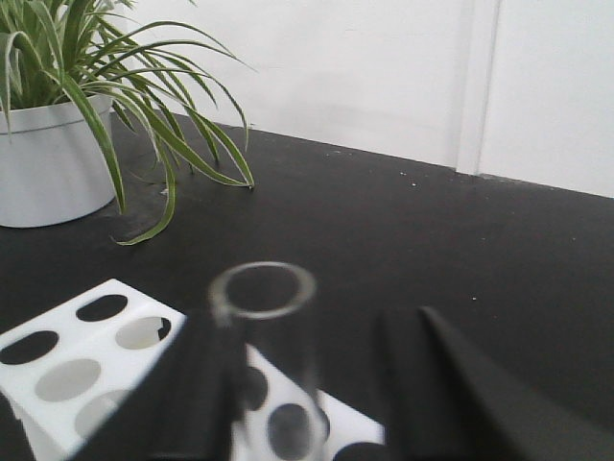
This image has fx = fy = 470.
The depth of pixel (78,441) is 16.3 centimetres.
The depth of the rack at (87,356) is 20.1 centimetres.
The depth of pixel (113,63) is 49.9 centimetres.
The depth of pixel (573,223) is 49.9 centimetres.
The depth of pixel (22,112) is 45.4 centimetres.
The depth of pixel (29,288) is 41.8 centimetres.
